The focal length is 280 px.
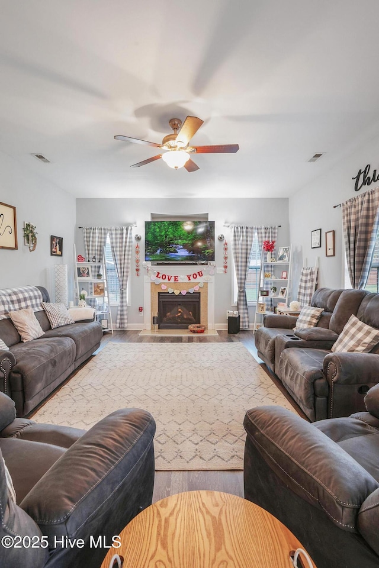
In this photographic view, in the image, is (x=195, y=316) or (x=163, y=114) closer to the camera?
(x=163, y=114)

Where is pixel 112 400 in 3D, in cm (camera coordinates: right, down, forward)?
(-76, 116, 275)

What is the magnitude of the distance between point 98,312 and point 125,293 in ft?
2.27

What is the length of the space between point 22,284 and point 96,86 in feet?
9.60

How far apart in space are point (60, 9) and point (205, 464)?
9.61 ft

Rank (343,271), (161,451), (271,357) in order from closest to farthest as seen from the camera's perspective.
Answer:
(161,451)
(271,357)
(343,271)

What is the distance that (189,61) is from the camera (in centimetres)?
196

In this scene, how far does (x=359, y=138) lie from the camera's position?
3107 mm

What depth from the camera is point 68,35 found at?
1756 mm

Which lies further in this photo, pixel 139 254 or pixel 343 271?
pixel 139 254

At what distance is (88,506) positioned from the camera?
2.80 feet

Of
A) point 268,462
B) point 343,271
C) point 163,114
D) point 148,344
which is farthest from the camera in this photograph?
point 148,344

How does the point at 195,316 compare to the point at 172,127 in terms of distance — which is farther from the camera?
the point at 195,316

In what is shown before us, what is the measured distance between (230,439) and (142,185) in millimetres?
4151

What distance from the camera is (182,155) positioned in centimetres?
265

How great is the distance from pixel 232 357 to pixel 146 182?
125 inches

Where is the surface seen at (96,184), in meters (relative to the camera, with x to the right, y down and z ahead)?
(-1.63, -1.74, 4.84)

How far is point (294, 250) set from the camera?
5.58m

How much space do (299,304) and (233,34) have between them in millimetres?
3604

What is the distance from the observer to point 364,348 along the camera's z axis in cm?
236

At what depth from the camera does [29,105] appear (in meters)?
2.49

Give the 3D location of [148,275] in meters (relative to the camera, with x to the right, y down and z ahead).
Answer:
(-0.85, -0.18, 5.84)

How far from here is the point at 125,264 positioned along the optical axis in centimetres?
578
